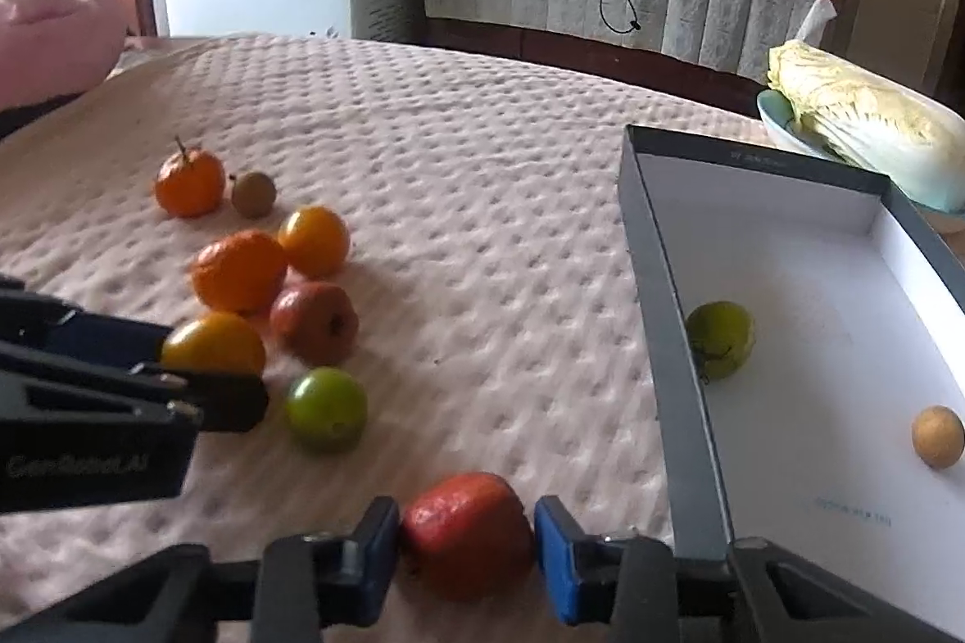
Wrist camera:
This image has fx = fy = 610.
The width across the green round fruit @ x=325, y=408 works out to 2.6 cm.
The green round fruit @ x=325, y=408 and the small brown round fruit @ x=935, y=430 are 22.1 cm apart.
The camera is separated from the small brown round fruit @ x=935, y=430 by 17.9 cm.
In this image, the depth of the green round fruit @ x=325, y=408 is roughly 18.2 cm.
